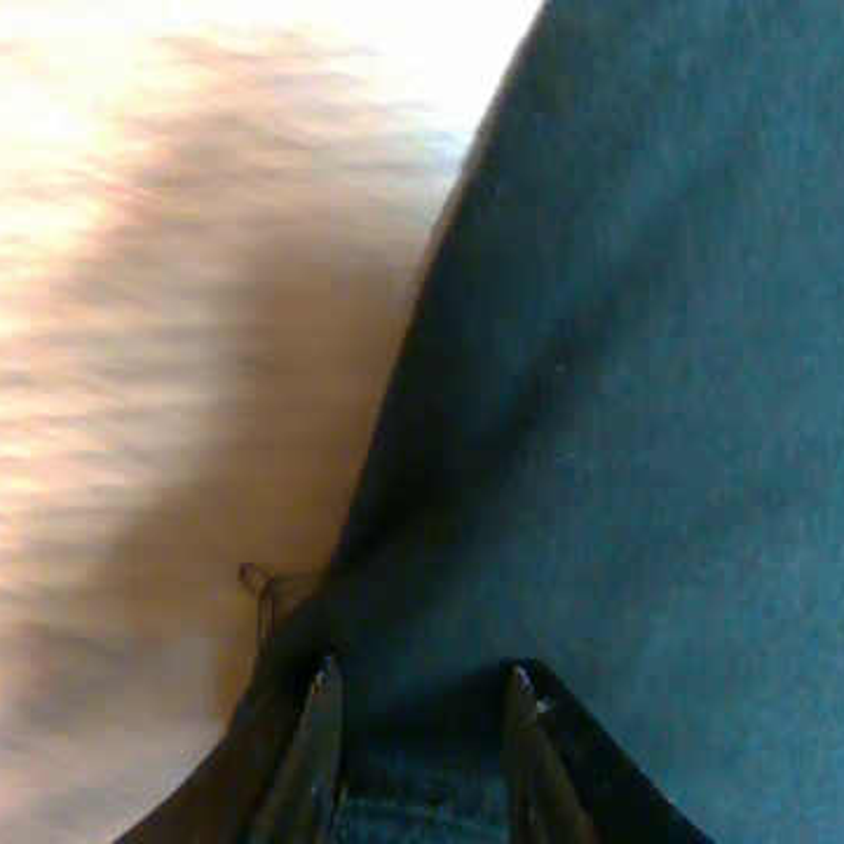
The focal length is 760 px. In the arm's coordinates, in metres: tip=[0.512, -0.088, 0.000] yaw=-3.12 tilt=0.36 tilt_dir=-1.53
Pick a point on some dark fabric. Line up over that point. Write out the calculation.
Dark fabric: at (770, 472)
Going straight down, the gripper lands at: (419, 674)
Offset right in the picture ≈ 0.047 m
Offset up in the picture ≈ 0.027 m
Picture right, in the arm's axes = (cos(yaw), sin(yaw)) = (cos(-3.12), sin(-3.12)) = (-1.000, -0.022)
Picture up, in the arm's axes = (-sin(yaw), cos(yaw)) = (0.022, -1.000)
Move = offset right × picture right + offset up × picture up = 0.047 × (-1.000, -0.022) + 0.027 × (0.022, -1.000) = (-0.046, -0.028) m
Target = tip + move = (0.512, -0.088) + (-0.046, -0.028) = (0.466, -0.116) m
Distance to move = √((-0.046)² + (-0.028)²) = 0.054 m
Already lined up (within 0.02 m)? 0.054 ≥ 0.02, so no
